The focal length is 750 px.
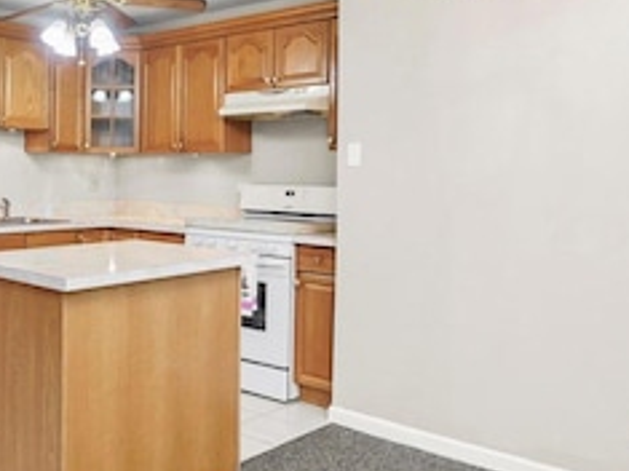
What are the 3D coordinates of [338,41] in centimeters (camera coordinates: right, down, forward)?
(10, -104, 414)

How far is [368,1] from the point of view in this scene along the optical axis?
384cm

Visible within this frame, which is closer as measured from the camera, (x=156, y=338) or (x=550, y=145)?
(x=156, y=338)

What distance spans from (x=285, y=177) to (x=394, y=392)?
5.78 feet

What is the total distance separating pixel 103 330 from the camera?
2550 mm

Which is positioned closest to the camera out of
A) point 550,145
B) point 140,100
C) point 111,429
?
point 111,429

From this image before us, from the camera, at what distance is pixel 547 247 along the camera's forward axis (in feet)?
11.4

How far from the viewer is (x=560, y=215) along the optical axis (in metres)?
3.44

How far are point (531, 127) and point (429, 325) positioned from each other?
39.1 inches

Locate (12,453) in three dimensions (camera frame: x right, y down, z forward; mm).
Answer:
(-1086, 792, 2605)

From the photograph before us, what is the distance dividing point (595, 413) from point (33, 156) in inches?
155

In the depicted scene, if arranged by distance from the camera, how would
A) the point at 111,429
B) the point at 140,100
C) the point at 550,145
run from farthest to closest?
the point at 140,100, the point at 550,145, the point at 111,429

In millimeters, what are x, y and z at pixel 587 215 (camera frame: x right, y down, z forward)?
(1018, -98, 3389)

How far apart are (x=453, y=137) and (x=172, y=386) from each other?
1709 millimetres

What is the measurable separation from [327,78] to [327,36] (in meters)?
0.26

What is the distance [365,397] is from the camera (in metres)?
3.99

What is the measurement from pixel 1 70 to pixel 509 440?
367cm

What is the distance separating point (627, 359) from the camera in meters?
3.36

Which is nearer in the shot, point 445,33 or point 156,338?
point 156,338

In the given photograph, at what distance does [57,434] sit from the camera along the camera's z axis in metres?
2.44

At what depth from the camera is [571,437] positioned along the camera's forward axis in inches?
138

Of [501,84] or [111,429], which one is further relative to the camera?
[501,84]

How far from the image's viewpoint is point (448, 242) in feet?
12.1
